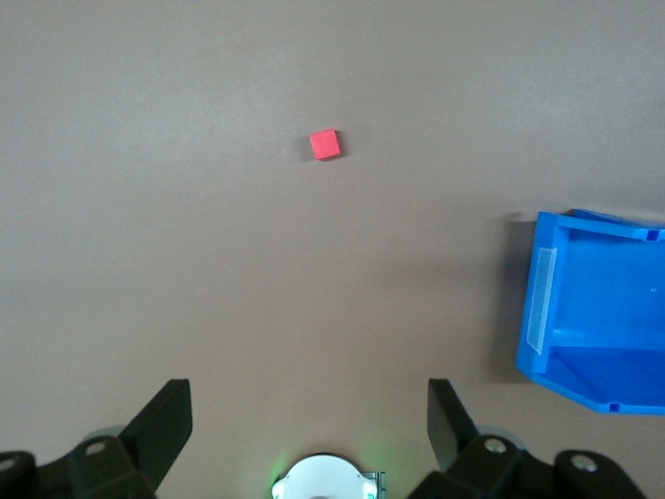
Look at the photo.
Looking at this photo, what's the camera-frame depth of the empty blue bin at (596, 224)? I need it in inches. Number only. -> 19.0
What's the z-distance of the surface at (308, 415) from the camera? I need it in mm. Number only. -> 684
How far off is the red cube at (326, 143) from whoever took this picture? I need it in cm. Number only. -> 56.1
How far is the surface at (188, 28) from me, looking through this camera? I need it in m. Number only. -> 0.553
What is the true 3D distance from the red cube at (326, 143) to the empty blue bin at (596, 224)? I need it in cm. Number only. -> 35.7
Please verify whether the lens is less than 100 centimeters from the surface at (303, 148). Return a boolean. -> True
